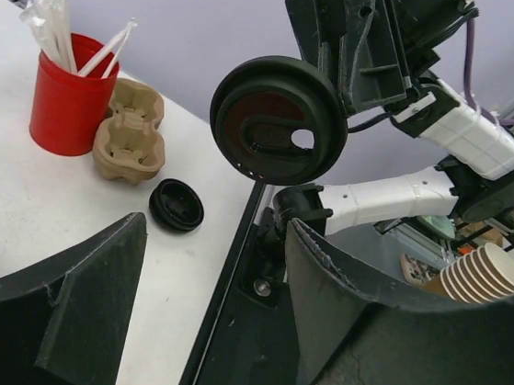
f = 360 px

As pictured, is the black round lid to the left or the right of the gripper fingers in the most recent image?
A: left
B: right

A

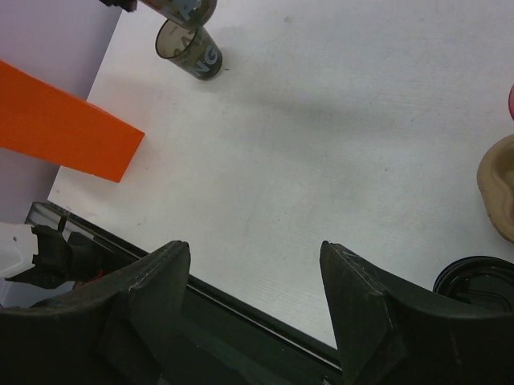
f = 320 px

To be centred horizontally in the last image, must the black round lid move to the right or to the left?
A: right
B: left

B

